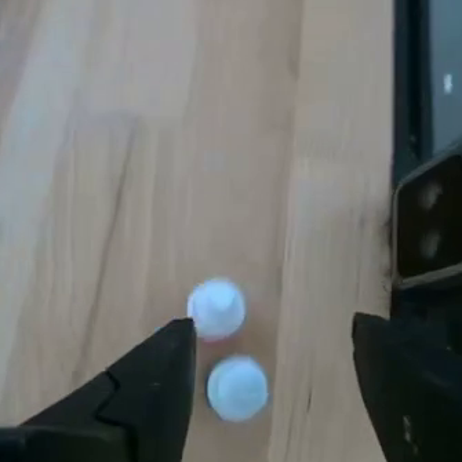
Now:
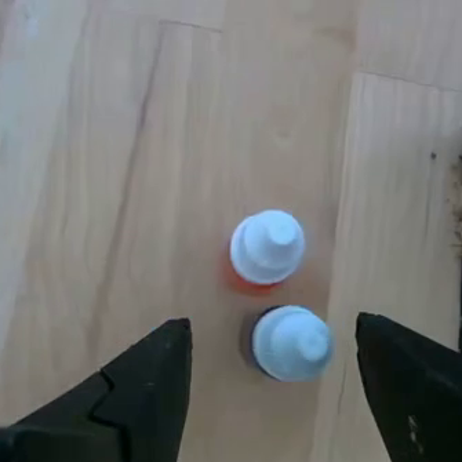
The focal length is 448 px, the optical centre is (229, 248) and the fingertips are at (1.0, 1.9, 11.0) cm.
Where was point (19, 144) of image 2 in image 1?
[13, 226]
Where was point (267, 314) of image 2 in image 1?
[218, 365]
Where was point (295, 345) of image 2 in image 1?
[236, 391]
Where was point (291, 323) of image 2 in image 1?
[234, 374]
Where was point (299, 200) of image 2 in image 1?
[249, 265]
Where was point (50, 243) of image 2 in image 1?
[40, 310]
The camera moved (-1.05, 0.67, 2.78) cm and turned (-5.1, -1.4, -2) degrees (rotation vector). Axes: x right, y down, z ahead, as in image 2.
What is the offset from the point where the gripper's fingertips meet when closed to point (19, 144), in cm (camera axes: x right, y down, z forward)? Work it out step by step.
Same point in image 1: (13, 226)
Lens distortion: small
With the camera's turn undone = (13, 226) rotated by (5.1, 1.4, 2) degrees = (26, 179)
Parallax in y = 179 - 144 = 35 px
Pixels from centre = 179 - 248 = -69 px
Depth = (focal length * move down - pixels from centre * move ahead) / parallax = (448 * 0.67 - (-69) * 2.78) / 35 = (300.16 - (-191.82)) / 35 = 491.98 / 35 = 14.1 cm
Right of the camera = (x - centre x) * depth / focal length = (19 - 229) * 14.1 / 448 = -6.6 cm
Down from the camera = (y - centre y) * depth / focal length = (144 - 248) * 14.1 / 448 = -3.3 cm
Offset = (right, down, depth) - fingertips = (-6.6, -3.3, 14.1) - (1.0, 1.9, 11.0) = (-7.6, -5.2, 3.1) cm
Would the fingertips close on that exact spot? no
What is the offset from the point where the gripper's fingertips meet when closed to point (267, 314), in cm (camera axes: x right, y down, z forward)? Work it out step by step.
Same point in image 1: (218, 365)
Lens distortion: small
With the camera's turn undone = (218, 365) rotated by (5.1, 1.4, 2) degrees = (226, 323)
Parallax in x = 226 - 267 = -41 px
Pixels from centre = 226 - 229 = -3 px
Depth = (focal length * move right - pixels from centre * move ahead) / parallax = (448 * (-1.05) - (-3) * 2.78) / (-41) = (-470.4 - (-8.34)) / (-41) = -462.06 / (-41) = 11.3 cm
Right of the camera = (x - centre x) * depth / focal length = (267 - 229) * 11.3 / 448 = 1.0 cm
Down from the camera = (y - centre y) * depth / focal length = (314 - 248) * 11.3 / 448 = 1.7 cm
Offset = (right, down, depth) - fingertips = (1.0, 1.7, 11.3) - (1.0, 1.9, 11.0) = (0.0, -0.2, 0.3) cm
Would the fingertips close on that exact spot? yes
